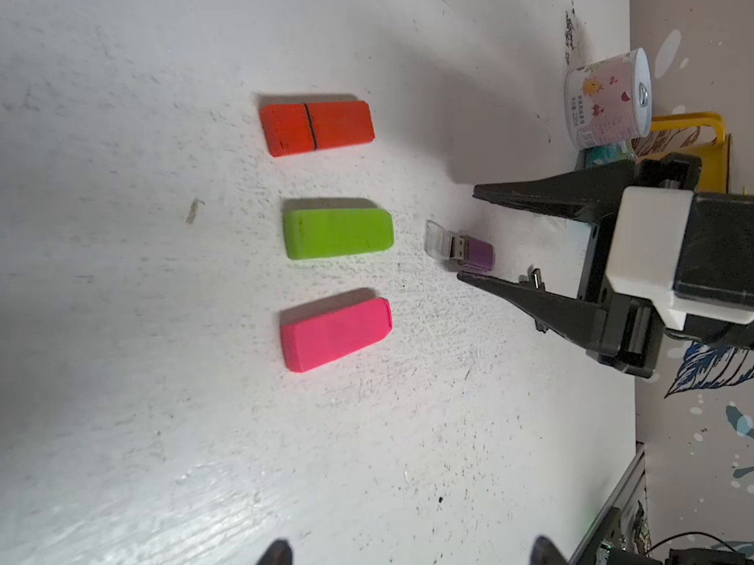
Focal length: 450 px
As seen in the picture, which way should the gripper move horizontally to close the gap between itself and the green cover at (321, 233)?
left
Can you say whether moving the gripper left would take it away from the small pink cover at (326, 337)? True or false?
false
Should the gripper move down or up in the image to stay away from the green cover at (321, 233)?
down
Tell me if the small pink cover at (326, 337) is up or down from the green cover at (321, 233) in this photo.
down
